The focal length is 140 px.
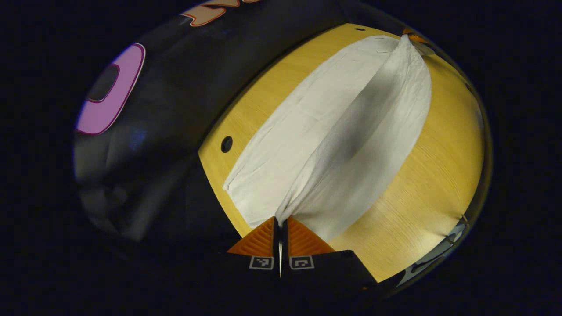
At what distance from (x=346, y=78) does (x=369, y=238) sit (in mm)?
329

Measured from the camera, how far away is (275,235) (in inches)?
3.96

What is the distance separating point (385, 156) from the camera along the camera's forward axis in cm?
16.0

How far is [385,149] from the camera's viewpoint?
161mm

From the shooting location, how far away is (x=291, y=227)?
0.11 m

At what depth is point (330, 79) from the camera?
0.23 m

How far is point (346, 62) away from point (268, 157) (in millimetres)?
305

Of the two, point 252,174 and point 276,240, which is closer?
point 276,240

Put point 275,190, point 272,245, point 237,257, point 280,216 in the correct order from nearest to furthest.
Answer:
point 237,257, point 272,245, point 280,216, point 275,190

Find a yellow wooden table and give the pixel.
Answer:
[439,175]

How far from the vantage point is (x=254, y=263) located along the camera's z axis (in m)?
0.06

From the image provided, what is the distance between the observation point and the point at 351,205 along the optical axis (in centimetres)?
17.3

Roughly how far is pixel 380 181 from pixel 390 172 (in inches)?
0.89

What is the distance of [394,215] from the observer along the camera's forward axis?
0.461 feet

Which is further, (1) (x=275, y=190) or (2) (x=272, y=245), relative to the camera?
(1) (x=275, y=190)

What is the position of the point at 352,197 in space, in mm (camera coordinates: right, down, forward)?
(100, 58, 173)

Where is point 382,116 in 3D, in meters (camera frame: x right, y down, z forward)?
(0.156, -0.078, 0.166)

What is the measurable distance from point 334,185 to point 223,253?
15.9 cm
